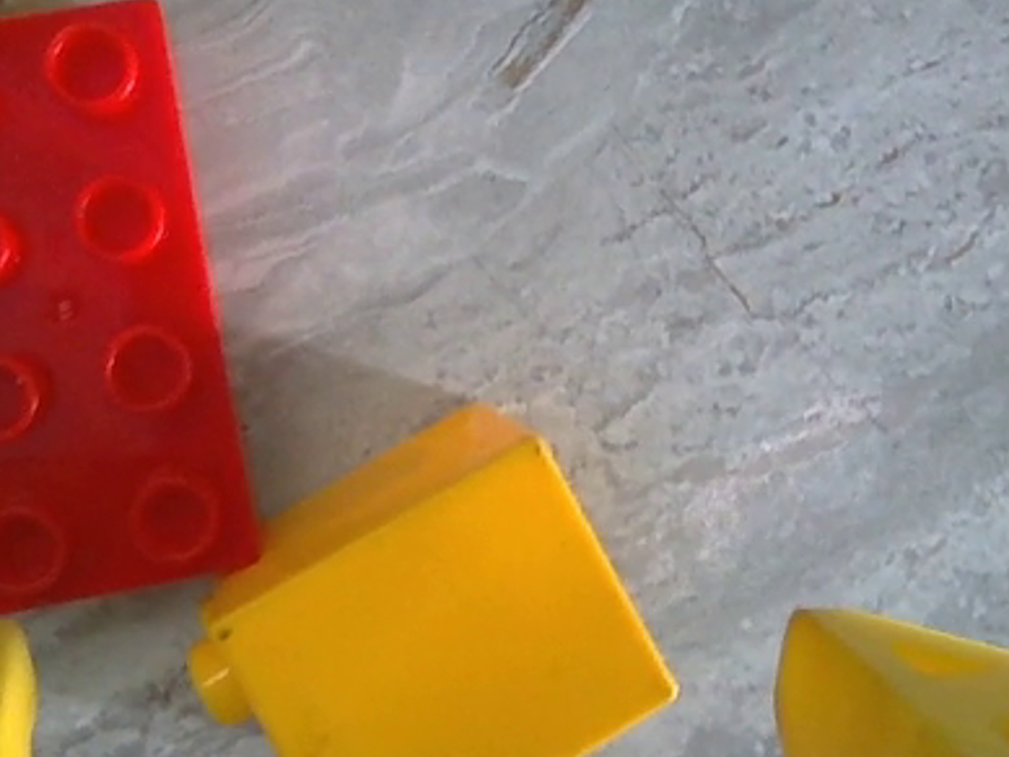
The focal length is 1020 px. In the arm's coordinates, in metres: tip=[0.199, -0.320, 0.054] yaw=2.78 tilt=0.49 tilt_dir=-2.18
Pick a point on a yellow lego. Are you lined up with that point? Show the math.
Yellow lego: at (434, 639)
Where the gripper would land: (389, 641)
Error right in the image ~ 0.004 m
Error up in the image ~ 0.000 m
Image right, in the arm's axes = (cos(yaw), sin(yaw)) = (cos(2.78), sin(2.78)) = (-0.935, 0.354)
Image up, in the arm's axes = (-sin(yaw), cos(yaw)) = (-0.354, -0.935)
Move = error right * image right + error up * image up = 0.004 * (-0.935, 0.354) + 0.000 * (-0.354, -0.935) = (-0.004, 0.001) m
Goal = tip + move = (0.199, -0.320) + (-0.004, 0.001) = (0.195, -0.319) m
Length of the move = sqrt((-0.004)**2 + 0.001**2) = 0.004 m
Lined up (within 0.02 m)? 0.004 < 0.02, so yes
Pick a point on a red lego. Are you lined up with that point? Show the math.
Red lego: at (29, 133)
Where the gripper would land: (389, 641)
Error right in the image ~ -0.037 m
Error up in the image ~ 0.051 m
Image right, in the arm's axes = (cos(yaw), sin(yaw)) = (cos(2.78), sin(2.78)) = (-0.935, 0.354)
Image up, in the arm's axes = (-sin(yaw), cos(yaw)) = (-0.354, -0.935)
Move = error right * image right + error up * image up = -0.037 * (-0.935, 0.354) + 0.051 * (-0.354, -0.935) = (0.017, -0.061) m
Goal = tip + move = (0.199, -0.320) + (0.017, -0.061) = (0.216, -0.381) m
Length of the move = sqrt(0.017**2 + (-0.061)**2) = 0.063 m
Lined up (within 0.02 m)? 0.063 >= 0.02, so no
